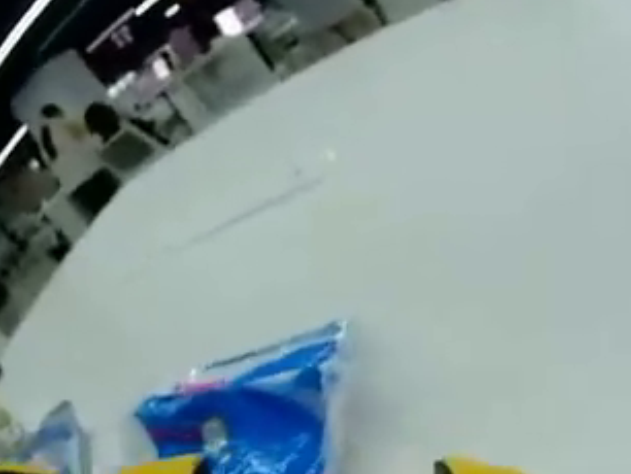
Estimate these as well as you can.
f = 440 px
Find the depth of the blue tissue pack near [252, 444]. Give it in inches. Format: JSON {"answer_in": 7.7}
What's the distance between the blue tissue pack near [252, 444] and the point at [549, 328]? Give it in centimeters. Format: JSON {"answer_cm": 15.0}
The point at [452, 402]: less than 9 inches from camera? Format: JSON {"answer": true}
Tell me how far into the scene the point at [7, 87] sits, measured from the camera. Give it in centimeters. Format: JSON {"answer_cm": 341.2}
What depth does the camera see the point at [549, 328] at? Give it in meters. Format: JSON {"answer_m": 0.165}
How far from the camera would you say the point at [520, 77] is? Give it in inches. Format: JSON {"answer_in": 14.0}
